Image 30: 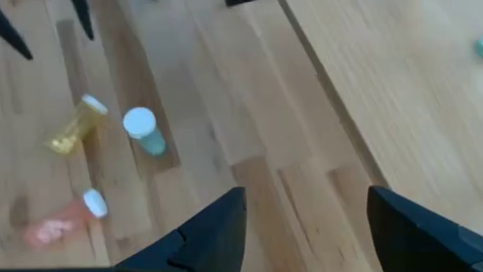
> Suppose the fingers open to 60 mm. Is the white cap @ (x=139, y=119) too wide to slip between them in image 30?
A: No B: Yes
A
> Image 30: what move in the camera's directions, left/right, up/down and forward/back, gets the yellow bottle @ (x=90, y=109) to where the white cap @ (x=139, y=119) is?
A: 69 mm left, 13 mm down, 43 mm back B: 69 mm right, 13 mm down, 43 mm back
B
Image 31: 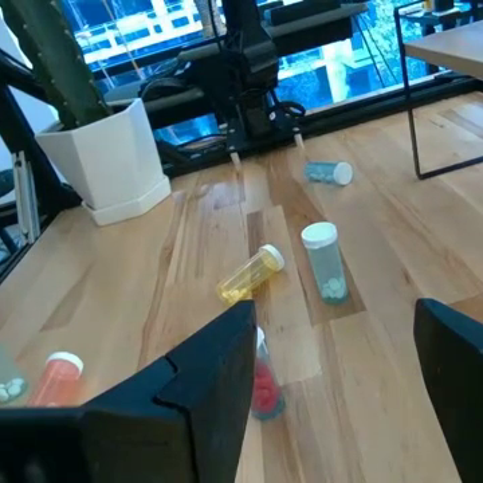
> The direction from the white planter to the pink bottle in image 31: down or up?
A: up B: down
B
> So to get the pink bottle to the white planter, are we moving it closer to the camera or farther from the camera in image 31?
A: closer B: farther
B
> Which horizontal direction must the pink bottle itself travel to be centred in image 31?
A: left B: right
B
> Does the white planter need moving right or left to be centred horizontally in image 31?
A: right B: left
A
